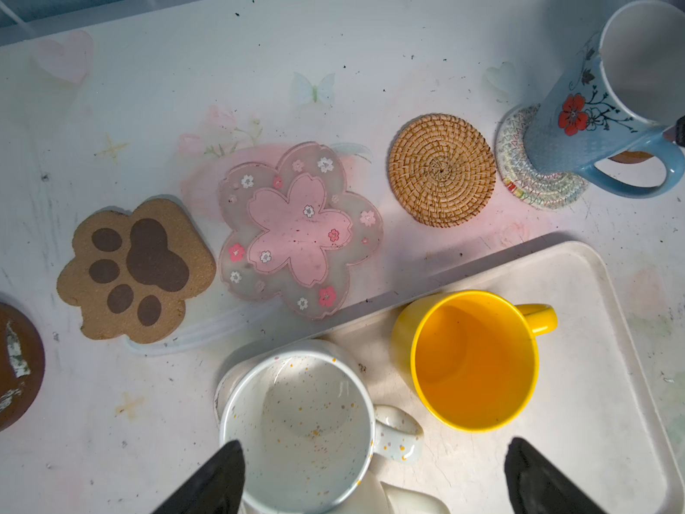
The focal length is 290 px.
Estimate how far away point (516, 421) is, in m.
0.274
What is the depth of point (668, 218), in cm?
30.8
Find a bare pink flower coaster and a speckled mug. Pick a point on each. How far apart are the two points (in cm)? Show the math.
Bare pink flower coaster: pixel (307, 228), depth ≈ 27.3 cm
Speckled mug: pixel (307, 425), depth ≈ 25.3 cm
Difference in the image plane ≈ 16.2 cm
Depth difference = 27.3 - 25.3 = 2.0 cm
Distance = √(difference in the image plane² + depth difference²) = √(16.2² + 2.0²) = 16.3 cm
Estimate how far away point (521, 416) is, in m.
0.274
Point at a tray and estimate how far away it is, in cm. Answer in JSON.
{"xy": [590, 421], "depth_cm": 28.0}
